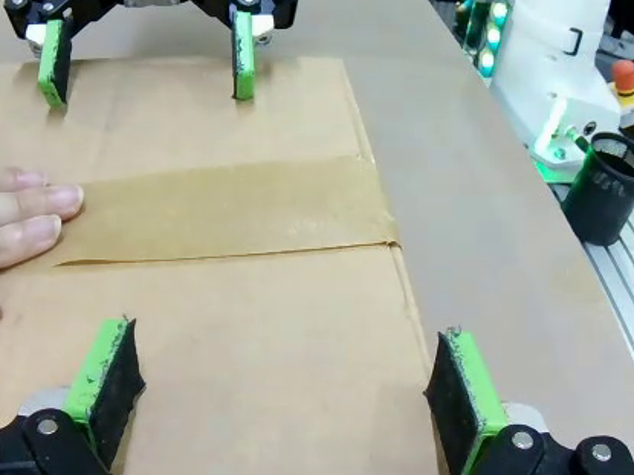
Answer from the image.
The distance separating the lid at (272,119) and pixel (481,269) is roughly 17.4cm.
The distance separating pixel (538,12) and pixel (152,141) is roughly 50.1cm.
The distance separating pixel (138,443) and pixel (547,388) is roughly 22.9cm.
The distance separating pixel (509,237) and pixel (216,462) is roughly 28.6cm.
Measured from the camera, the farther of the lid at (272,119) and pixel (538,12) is pixel (538,12).
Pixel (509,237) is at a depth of 36.5cm.
